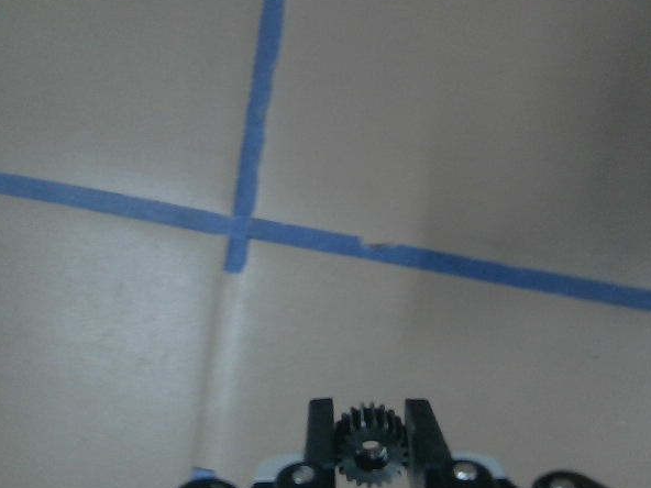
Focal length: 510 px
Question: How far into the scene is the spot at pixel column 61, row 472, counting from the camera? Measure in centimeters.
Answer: 26

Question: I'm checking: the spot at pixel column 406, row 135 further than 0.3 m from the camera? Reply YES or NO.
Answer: NO.

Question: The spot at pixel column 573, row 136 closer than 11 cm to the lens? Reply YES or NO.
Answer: NO.

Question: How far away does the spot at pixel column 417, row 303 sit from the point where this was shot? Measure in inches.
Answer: 9

